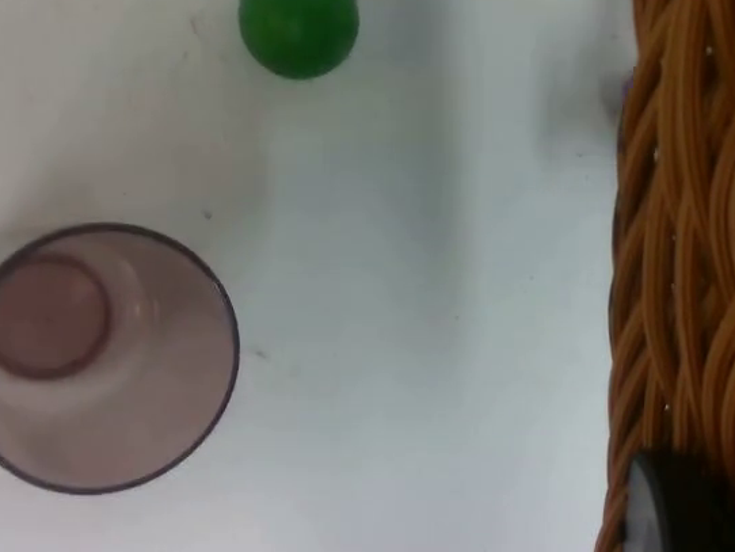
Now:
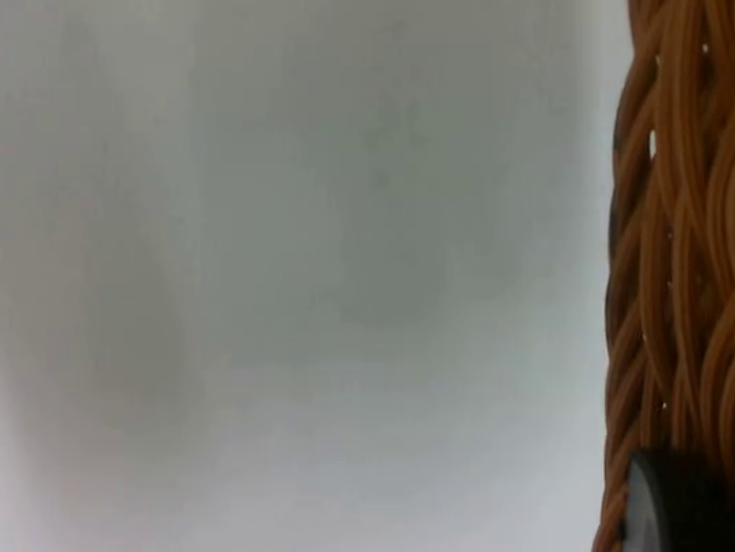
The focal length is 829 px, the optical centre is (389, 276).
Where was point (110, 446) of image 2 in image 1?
[400, 459]
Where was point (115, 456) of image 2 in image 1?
[402, 466]
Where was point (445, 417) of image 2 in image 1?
[589, 476]
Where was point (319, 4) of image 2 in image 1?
[537, 201]
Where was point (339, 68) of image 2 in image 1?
[545, 239]
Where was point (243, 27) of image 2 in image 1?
[497, 212]
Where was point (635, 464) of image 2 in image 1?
on the gripper
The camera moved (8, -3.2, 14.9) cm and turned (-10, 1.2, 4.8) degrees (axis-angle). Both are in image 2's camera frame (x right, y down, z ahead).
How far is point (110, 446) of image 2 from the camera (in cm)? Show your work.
In image 1: (400, 459)
Lens distortion: small
Corrected for the turn = (400, 459) rotated by (10, -1.2, -4.8) degrees = (392, 311)
Parallax in x = 392 − 110 = 282 px
Pixels from centre = 392 − 389 = 3 px
Depth = (focal length × move right − pixels from centre × move ahead) / parallax = (829 × 8 − 3 × 14.9) / 282 = (6632 − 44.7) / 282 = 6587.3 / 282 = 23.4 cm
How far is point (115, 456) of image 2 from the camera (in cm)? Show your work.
In image 1: (402, 466)
Lens distortion: small
Corrected for the turn = (402, 466) rotated by (10, -1.2, -4.8) degrees = (394, 317)
Parallax in x = 394 − 115 = 279 px
Pixels from centre = 394 − 389 = 5 px
Depth = (focal length × move right − pixels from centre × move ahead) / parallax = (829 × 8 − 5 × 14.9) / 279 = (6632 − 74.5) / 279 = 6557.5 / 279 = 23.5 cm
